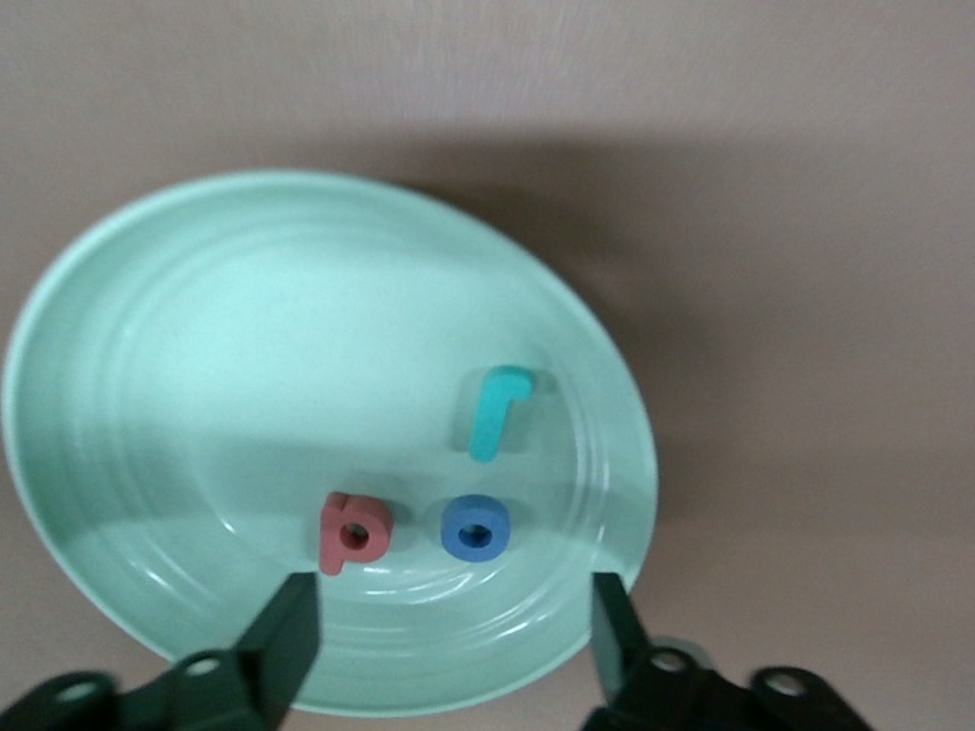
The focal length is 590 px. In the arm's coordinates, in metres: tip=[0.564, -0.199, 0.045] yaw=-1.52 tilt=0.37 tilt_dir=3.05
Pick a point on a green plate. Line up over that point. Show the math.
Green plate: pixel (183, 335)
Where the gripper would land: (469, 491)
Error right in the picture ≈ -0.086 m
Error up in the picture ≈ 0.059 m
Picture right, in the arm's axes = (cos(yaw), sin(yaw)) = (cos(-1.52), sin(-1.52)) = (0.051, -0.999)
Picture up, in the arm's axes = (-sin(yaw), cos(yaw)) = (0.999, 0.051)
Move = error right * picture right + error up * picture up = -0.086 * (0.051, -0.999) + 0.059 * (0.999, 0.051) = (0.055, 0.089) m
Goal = tip + move = (0.564, -0.199) + (0.055, 0.089) = (0.619, -0.110) m
Length of the move = sqrt(0.055^2 + 0.089^2) = 0.105 m
Lined up before moving (within 0.02 m)? 0.105 >= 0.02, so no
